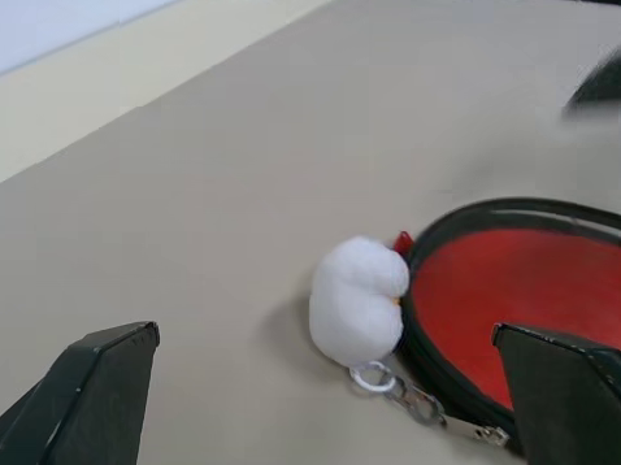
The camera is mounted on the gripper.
Give me the longest visible dimension of the white fluffy charm.
0.06m
Grasp planning: width of the white fluffy charm?
0.04m
depth from camera for the white fluffy charm
0.24m
